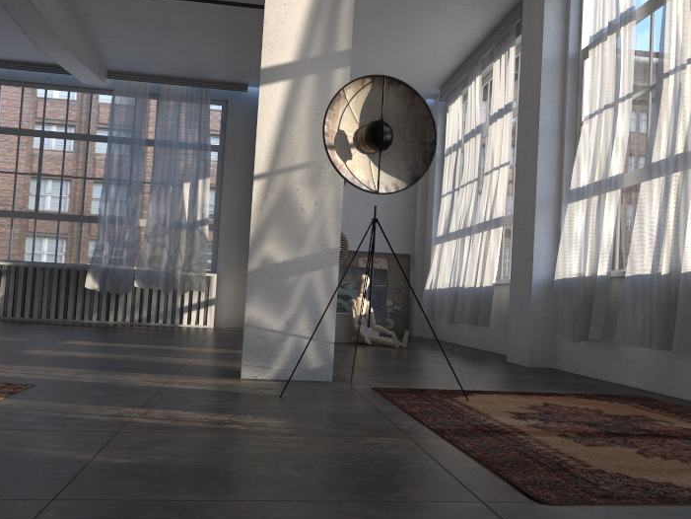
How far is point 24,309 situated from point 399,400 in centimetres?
1050

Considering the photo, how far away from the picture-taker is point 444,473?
2751 millimetres

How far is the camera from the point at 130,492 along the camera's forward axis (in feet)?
7.69

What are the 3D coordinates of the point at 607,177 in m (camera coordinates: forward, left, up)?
(6.93, -2.13, 0.67)

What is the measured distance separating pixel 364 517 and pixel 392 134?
3.47 metres

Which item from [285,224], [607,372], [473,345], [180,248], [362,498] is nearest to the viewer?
[362,498]

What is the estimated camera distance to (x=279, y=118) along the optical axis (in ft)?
19.0

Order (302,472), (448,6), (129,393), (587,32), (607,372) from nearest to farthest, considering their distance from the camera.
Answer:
(302,472)
(129,393)
(607,372)
(587,32)
(448,6)

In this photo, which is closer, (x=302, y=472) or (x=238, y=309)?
(x=302, y=472)

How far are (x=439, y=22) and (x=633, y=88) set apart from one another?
4.14 metres

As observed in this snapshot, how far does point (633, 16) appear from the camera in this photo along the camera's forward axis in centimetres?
673

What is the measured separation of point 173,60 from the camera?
43.6 feet

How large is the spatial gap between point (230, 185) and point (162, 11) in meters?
4.08

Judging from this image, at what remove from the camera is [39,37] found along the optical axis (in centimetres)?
1081

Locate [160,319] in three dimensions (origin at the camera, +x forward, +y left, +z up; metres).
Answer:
(14.07, 2.89, -0.94)

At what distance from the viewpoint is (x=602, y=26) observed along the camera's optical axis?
7308 mm

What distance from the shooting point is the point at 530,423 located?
3.98m

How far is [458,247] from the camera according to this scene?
38.6ft

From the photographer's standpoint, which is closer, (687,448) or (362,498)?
(362,498)

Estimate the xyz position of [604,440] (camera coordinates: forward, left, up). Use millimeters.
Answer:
(3527, -1069, -747)

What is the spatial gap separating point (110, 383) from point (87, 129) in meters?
10.1

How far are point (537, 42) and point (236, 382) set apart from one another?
4799 millimetres
